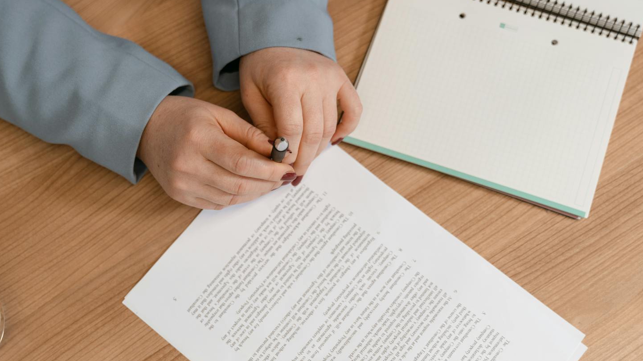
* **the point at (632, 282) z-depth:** 63.6 cm
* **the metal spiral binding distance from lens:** 69.5 cm
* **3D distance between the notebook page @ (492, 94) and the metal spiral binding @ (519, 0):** 9.0 cm
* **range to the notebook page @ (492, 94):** 67.1 cm
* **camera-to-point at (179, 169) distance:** 62.2 cm
